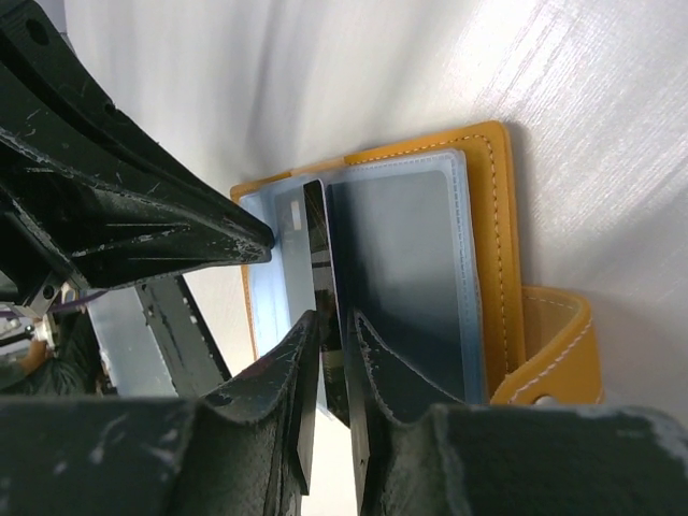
Q: From this vantage point, how far off is pixel (393,92) in centimeters?
A: It's about 12.8 centimetres away.
Q: Find the difference in distance from the camera, pixel (271,271) versus pixel (602,218). Answer in centimeters.
A: Just about 10.6 centimetres.
Q: For the log: distance between pixel (270,381) and pixel (393,92) in centimeters?
A: Around 9.2 centimetres, point to point.
Q: Depth to pixel (175,272), please. Answer in centimeters.
A: Roughly 18.6 centimetres.
